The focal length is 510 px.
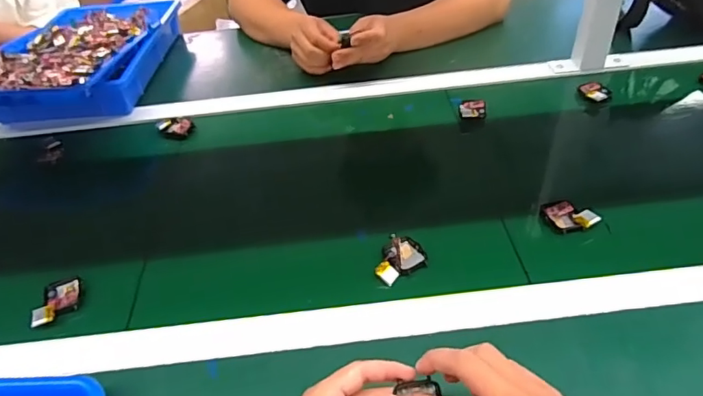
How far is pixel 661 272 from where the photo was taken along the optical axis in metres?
0.523

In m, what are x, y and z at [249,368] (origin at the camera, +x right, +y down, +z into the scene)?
(-0.092, 0.154, 0.461)

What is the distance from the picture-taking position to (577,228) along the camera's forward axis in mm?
559

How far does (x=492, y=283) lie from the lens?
0.529 m

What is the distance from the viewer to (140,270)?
0.558m

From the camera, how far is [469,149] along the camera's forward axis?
1.104 m

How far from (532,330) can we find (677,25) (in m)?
0.753

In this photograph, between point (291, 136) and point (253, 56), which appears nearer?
point (291, 136)

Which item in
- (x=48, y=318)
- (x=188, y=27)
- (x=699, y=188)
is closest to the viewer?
(x=48, y=318)

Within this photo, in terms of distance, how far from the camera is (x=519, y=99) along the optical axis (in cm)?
85.4

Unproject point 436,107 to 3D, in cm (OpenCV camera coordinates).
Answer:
(13.4, -14.1, 80.0)

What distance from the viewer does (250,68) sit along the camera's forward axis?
93.2 centimetres

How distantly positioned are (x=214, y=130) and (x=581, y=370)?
0.583 m

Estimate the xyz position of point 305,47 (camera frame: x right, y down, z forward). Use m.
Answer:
(-0.072, -0.234, 0.795)

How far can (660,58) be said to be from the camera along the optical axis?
763 millimetres

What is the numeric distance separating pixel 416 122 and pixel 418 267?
34.8 cm

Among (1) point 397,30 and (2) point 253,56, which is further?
(2) point 253,56

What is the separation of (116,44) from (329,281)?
0.518 m

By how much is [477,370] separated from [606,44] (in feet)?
2.037

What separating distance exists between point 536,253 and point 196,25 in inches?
86.04

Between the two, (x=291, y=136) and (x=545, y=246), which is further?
(x=291, y=136)

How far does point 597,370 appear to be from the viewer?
17.63 inches

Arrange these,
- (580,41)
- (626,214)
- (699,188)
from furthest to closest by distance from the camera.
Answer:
1. (699,188)
2. (580,41)
3. (626,214)
